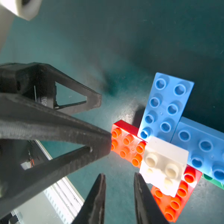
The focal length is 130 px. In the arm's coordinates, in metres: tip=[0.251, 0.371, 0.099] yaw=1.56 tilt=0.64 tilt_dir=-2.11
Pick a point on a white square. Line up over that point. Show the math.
White square: at (163, 165)
Where the gripper would land: (138, 156)
Gap right in the image: about 0.029 m
Gap up in the image: about 0.011 m (measured parallel to the ground, though from here the point appears below the landing spot)
Image right, in the arm's axes = (cos(yaw), sin(yaw)) = (cos(1.56), sin(1.56)) = (0.011, 1.000)
Image up, in the arm's axes = (-sin(yaw), cos(yaw)) = (-1.000, 0.011)
Move = gap right * image right + gap up * image up = 0.029 * (0.011, 1.000) + 0.011 * (-1.000, 0.011) = (-0.011, 0.029) m
New position = tip + move = (0.251, 0.371) + (-0.011, 0.029) = (0.240, 0.400) m
Length of the move = sqrt((-0.011)^2 + 0.029^2) = 0.031 m
Lined up to begin with (within 0.02 m)? 0.031 >= 0.02, so no
